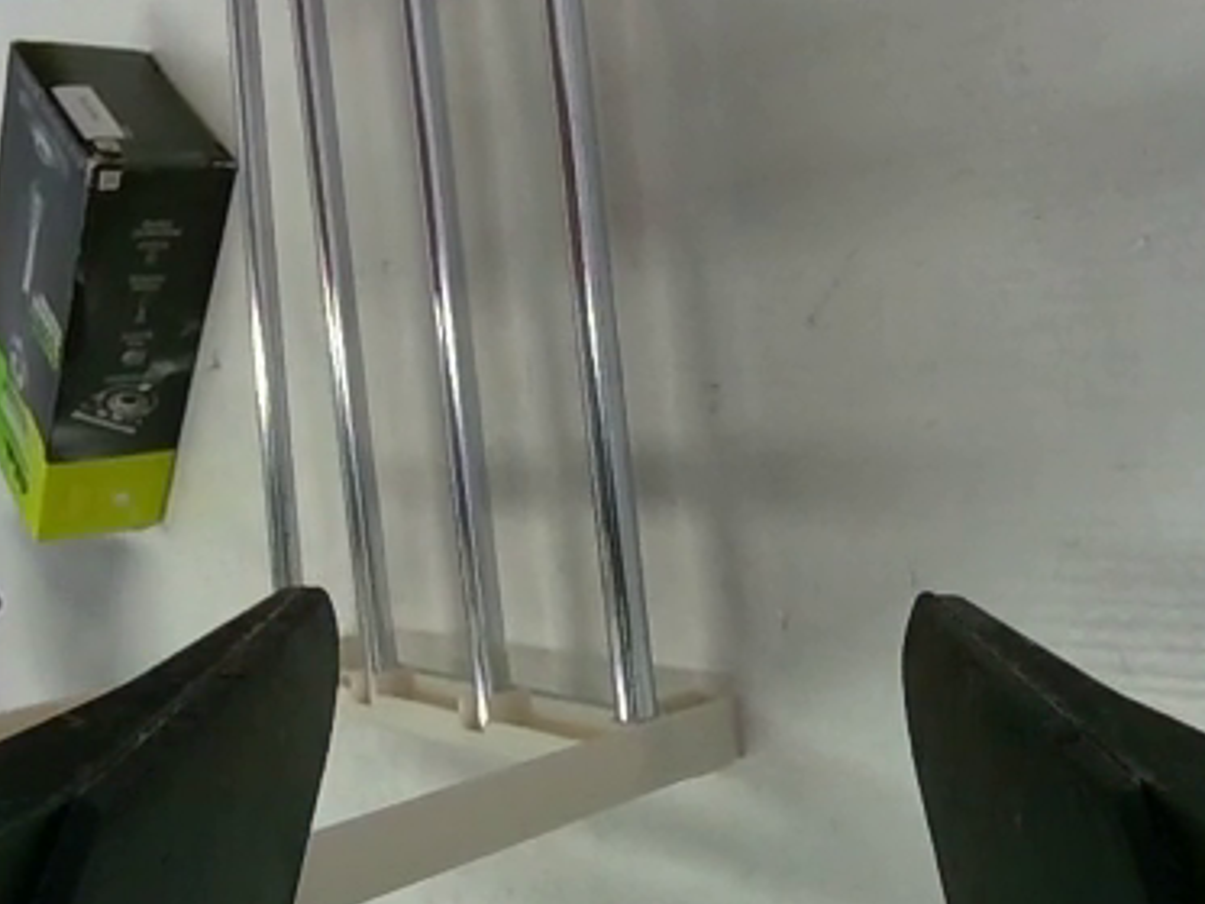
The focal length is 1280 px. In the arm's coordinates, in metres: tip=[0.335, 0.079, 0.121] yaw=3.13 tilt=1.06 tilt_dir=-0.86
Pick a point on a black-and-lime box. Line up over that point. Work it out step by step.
Black-and-lime box: pixel (114, 182)
Where the gripper would land: (1106, 481)
Error right in the picture: about -0.346 m
Error up in the picture: about 0.061 m
Picture right, in the arm's axes = (cos(yaw), sin(yaw)) = (cos(3.13), sin(3.13)) = (-1.000, 0.012)
Picture up, in the arm's axes = (-sin(yaw), cos(yaw)) = (-0.012, -1.000)
Move = error right * picture right + error up * picture up = -0.346 * (-1.000, 0.012) + 0.061 * (-0.012, -1.000) = (0.345, -0.065) m
Target = tip + move = (0.335, 0.079) + (0.345, -0.065) = (0.680, 0.014) m
Length of the move = sqrt(0.345^2 + (-0.065)^2) = 0.351 m
Lined up to begin with (within 0.02 m)? 0.351 >= 0.02, so no
